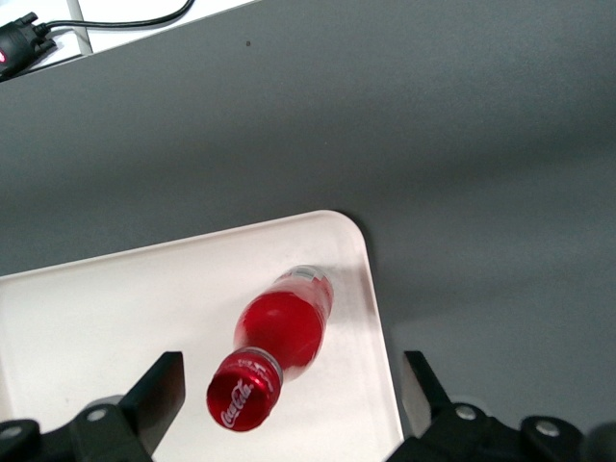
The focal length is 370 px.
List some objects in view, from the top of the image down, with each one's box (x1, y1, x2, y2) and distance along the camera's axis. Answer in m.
black cable connector: [0, 0, 195, 82], 0.326 m
white tray: [0, 211, 402, 462], 0.340 m
red coca-cola bottle: [207, 266, 333, 431], 0.187 m

